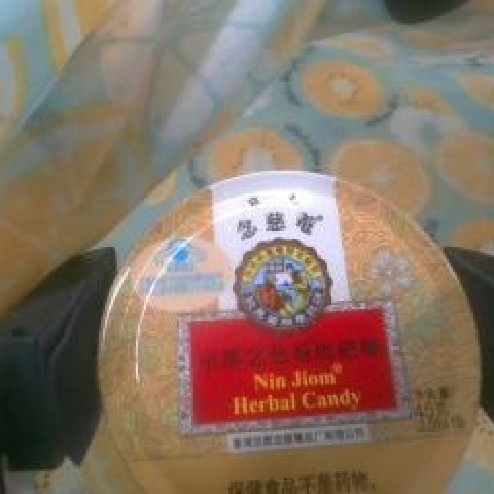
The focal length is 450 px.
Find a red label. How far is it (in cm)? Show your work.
Pixel: (309, 373)
Opposite edges: (192, 374), (391, 357)
Apparent size = √((391 − 192)² + (374 − 357)²) = 200 px
Actual size ≈ 3.1 cm
Distance from the camera = focal length × actual size / apparent size = 450 × 3.1 / 200 = 7.0 cm
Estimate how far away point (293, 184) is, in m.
0.076
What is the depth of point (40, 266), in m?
0.079
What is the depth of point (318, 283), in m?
0.073
